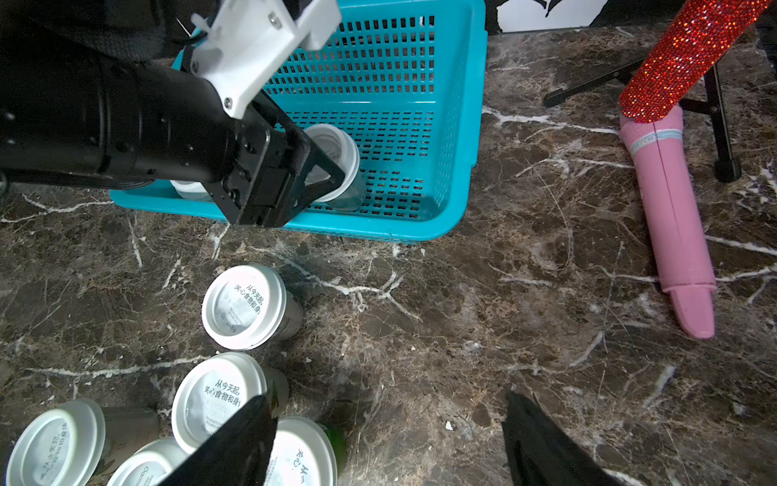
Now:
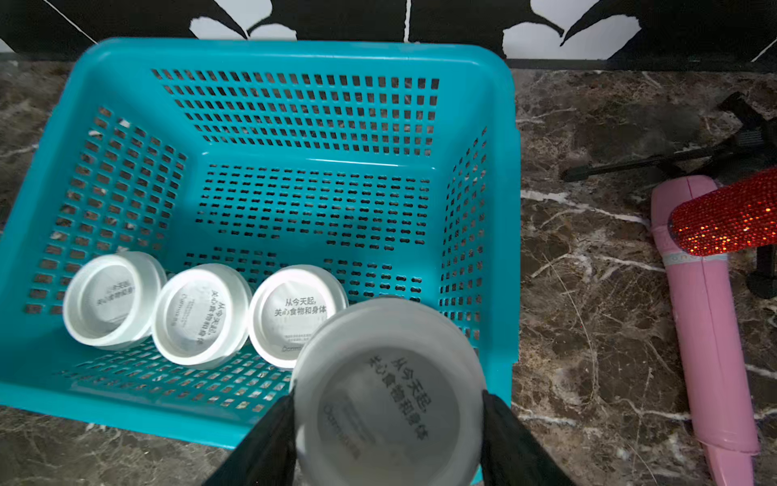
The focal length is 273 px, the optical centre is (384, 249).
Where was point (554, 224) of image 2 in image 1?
[536, 138]
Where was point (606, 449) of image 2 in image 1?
[580, 304]
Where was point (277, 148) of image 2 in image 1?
[318, 95]
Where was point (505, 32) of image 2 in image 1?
[498, 8]
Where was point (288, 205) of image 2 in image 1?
hidden
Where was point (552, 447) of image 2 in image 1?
[530, 303]
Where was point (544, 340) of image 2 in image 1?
[525, 222]
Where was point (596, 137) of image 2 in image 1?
[574, 75]
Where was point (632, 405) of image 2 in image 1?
[604, 270]
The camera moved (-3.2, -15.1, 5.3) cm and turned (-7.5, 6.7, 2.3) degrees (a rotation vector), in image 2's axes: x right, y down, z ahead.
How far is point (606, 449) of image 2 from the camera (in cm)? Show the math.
Match in image 1: (580, 304)
Lens distortion: small, but non-square pixels can throw off triangulation
Depth ≈ 22.9 cm
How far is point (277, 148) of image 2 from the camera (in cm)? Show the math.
Match in image 1: (318, 95)
Lens distortion: small, but non-square pixels can throw off triangulation
Depth ≈ 29.9 cm
